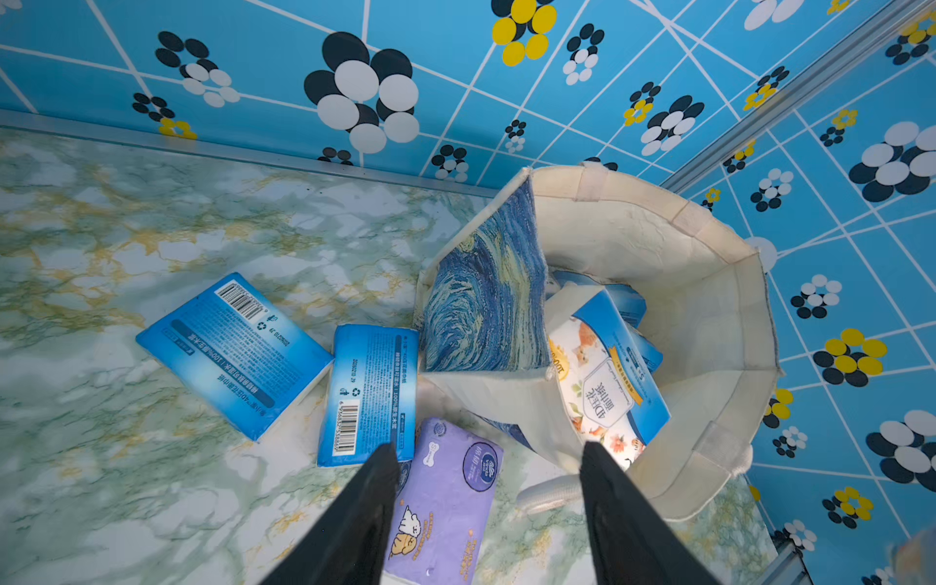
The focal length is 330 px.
Please indicate whether the robot's gripper is to the left or right of the canvas bag at (710,304) in the image.
A) left
B) right
A)
For reaching the lilac pack at (444,506), does the canvas bag at (710,304) go up or down in the picture?
A) down
B) up
A)
The lilac pack at (444,506) is the destination. Which way should the canvas bag at (710,304) be pushed: left or right?
A) left
B) right
A)
Would going 0.07 meters forward take the gripper's fingertips beyond the lilac pack at (444,506)?
A) Yes
B) No
B)
